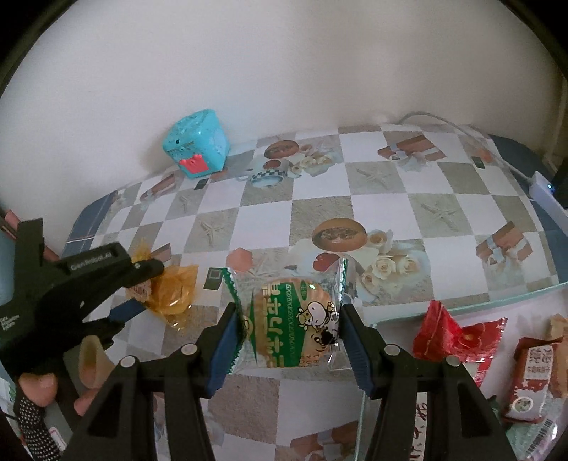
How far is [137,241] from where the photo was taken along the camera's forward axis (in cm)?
29.1

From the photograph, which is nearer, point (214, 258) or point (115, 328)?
point (115, 328)

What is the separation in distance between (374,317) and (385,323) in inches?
1.18

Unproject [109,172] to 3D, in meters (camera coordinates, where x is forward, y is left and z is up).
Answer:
(0.386, 0.447, 0.194)

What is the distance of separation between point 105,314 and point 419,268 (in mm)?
409

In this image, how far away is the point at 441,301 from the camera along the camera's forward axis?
0.152m

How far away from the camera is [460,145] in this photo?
23.2cm

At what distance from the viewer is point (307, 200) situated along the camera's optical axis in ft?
0.798

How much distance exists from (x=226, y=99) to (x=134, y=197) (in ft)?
0.912

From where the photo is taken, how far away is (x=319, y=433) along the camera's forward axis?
12.5 centimetres

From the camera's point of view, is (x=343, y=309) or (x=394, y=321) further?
(x=394, y=321)

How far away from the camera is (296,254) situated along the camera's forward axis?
0.695 feet

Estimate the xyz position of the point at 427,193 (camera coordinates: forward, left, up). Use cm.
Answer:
(21.0, -16.2, 6.6)

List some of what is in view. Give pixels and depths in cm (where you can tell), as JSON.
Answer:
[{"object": "clear tray", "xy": [369, 418]}, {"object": "green-and-white wrapped round cake", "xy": [293, 323], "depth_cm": 10.3}, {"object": "snack box", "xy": [462, 316], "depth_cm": 12.9}, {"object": "worktop", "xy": [391, 209], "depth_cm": 21.1}]

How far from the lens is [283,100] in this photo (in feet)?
0.917

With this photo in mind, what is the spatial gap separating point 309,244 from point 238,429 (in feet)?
0.615

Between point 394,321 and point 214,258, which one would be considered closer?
point 394,321

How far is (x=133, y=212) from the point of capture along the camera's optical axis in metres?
0.342
